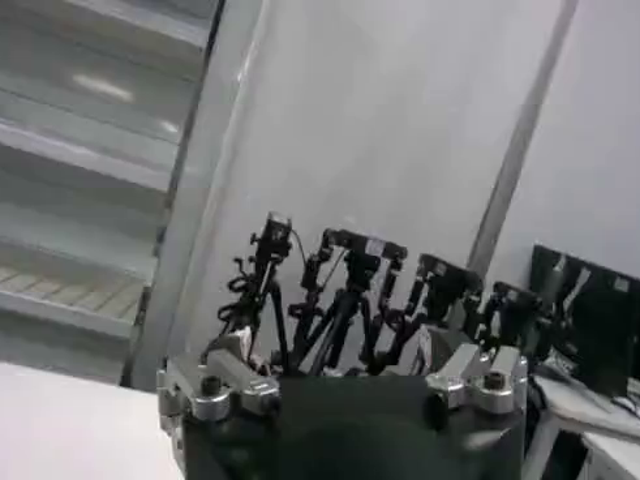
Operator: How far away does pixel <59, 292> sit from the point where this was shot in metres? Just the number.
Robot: 1.10
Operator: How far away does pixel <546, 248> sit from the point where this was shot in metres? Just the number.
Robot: 1.72
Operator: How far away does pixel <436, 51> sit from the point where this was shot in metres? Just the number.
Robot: 1.59
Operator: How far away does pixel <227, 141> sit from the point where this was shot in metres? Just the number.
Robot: 1.51
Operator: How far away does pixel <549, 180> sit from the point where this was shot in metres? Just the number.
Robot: 1.72
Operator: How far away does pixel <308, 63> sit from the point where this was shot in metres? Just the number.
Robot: 1.54
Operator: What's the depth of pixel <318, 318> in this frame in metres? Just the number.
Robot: 1.27
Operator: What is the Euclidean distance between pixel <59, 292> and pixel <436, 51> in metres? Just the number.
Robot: 1.46
